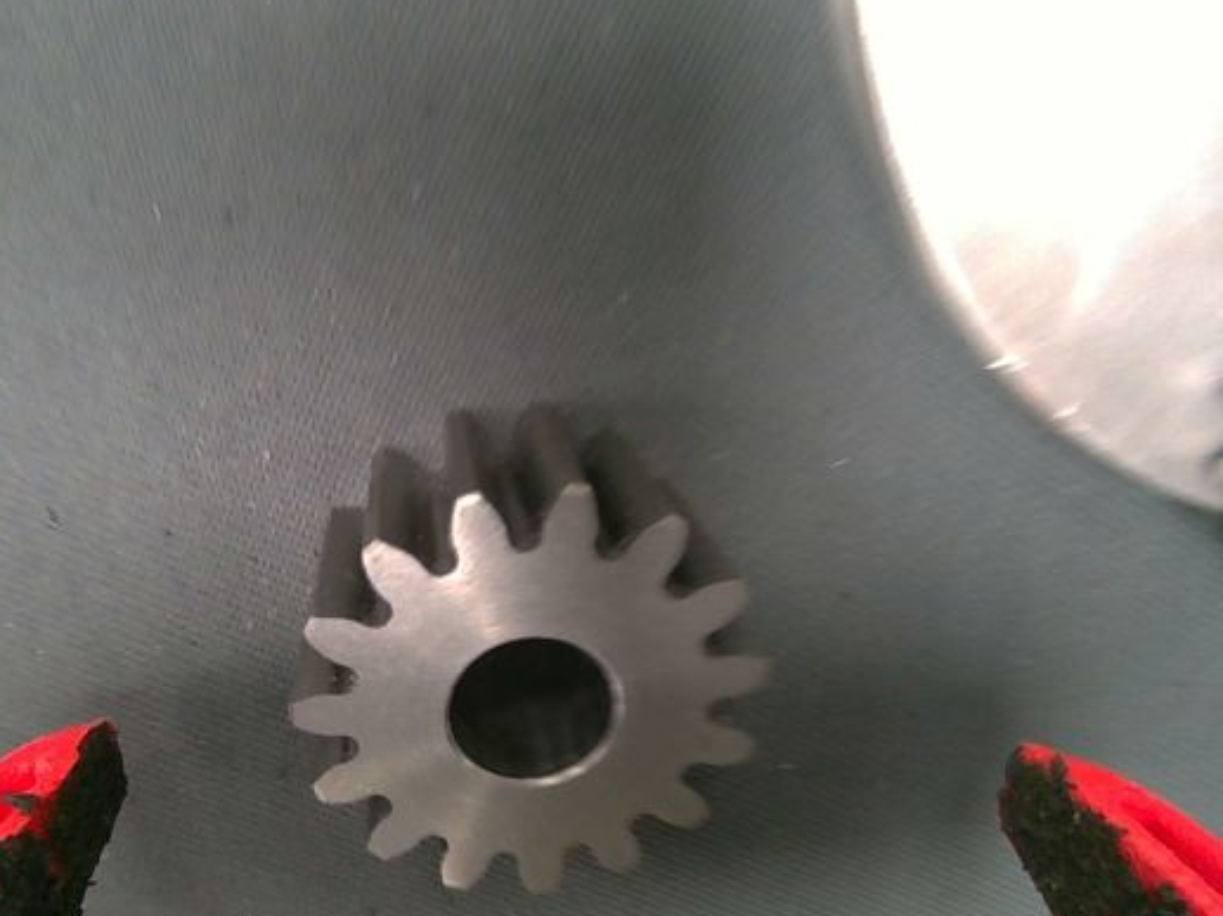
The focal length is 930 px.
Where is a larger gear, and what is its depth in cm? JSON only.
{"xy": [521, 675], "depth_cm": 9.4}
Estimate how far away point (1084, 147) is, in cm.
8.6
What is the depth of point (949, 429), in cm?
10.4
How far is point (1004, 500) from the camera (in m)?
0.108
